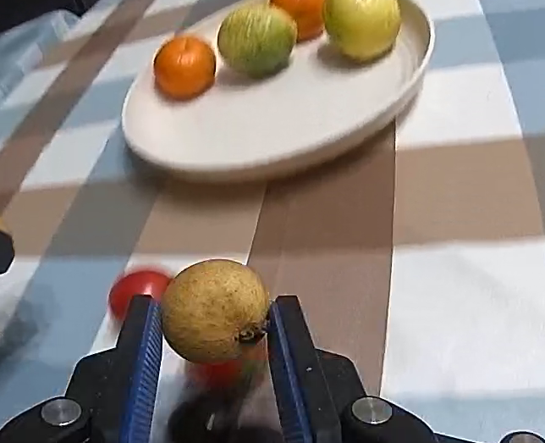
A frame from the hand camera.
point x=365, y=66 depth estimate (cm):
30.4
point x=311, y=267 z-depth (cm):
22.1
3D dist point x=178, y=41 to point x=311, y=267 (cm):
18.9
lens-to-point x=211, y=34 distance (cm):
36.7
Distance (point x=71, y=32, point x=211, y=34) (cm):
28.3
